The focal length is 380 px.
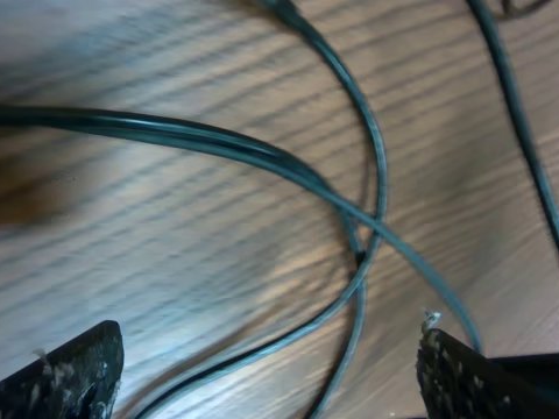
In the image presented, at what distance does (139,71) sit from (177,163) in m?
0.031

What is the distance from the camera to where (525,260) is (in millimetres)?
286

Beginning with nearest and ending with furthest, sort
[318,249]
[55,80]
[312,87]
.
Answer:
1. [55,80]
2. [312,87]
3. [318,249]

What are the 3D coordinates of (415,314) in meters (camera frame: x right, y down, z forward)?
(0.082, 0.063, 0.228)

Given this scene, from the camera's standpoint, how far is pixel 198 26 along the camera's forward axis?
122 mm

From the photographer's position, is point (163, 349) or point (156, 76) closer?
point (156, 76)

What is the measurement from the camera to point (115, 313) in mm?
132

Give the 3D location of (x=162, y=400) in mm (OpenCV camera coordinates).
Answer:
(-47, 77, 151)

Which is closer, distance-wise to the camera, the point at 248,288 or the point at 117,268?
the point at 117,268

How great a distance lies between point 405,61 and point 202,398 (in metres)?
0.175

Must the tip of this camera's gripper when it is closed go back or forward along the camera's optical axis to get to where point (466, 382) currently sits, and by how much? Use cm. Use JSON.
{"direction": "back", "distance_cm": 2.2}

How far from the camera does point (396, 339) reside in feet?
0.735

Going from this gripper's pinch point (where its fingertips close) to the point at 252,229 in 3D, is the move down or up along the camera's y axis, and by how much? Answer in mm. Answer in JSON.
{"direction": "up", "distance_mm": 26}

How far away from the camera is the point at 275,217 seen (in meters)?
0.157

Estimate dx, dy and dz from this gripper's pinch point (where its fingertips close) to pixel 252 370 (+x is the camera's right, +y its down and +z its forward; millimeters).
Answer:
(-11, 40, 77)

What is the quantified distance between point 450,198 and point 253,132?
0.434ft

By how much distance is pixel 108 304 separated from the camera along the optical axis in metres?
0.130

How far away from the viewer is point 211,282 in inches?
5.87

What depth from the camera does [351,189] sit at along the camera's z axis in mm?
175

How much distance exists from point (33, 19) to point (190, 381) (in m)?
0.138

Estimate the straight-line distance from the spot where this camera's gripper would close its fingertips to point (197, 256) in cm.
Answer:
5.8

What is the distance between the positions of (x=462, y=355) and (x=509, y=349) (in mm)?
294

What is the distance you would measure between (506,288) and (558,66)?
6.10 inches

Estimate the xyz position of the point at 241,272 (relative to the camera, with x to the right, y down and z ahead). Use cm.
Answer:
(-1.6, 2.6, 15.5)

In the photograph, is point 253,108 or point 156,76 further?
point 253,108

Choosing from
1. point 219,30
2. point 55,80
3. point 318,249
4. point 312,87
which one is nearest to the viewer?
point 55,80

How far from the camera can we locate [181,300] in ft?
0.473
